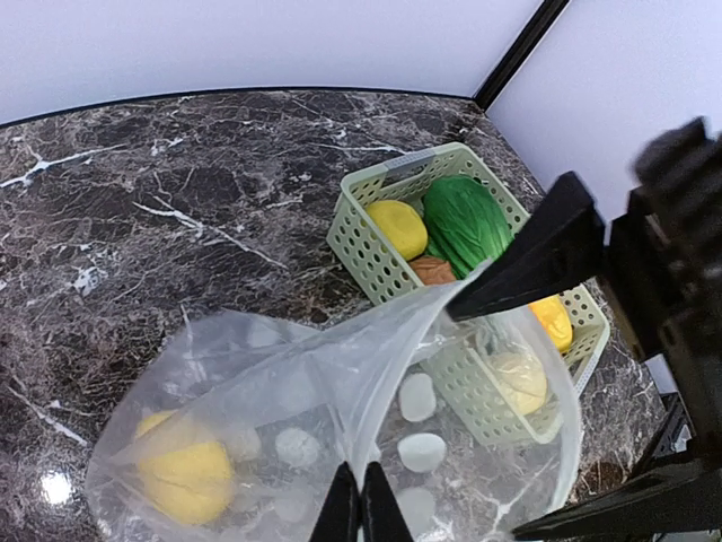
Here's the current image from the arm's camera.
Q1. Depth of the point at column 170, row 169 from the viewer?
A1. Looks like 375 mm.

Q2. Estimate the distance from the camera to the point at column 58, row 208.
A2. That's 305 mm.

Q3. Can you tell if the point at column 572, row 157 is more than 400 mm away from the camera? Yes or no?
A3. yes

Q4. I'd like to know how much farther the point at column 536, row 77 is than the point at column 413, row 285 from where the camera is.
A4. Estimated 344 mm.

